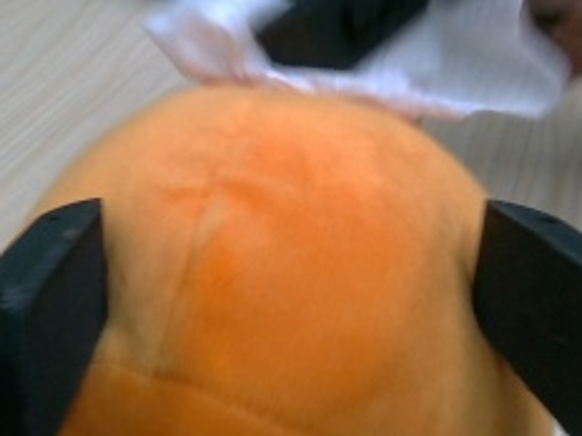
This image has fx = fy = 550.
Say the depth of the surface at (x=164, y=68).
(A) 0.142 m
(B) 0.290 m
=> (B)
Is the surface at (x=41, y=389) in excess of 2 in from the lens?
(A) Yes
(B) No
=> (A)
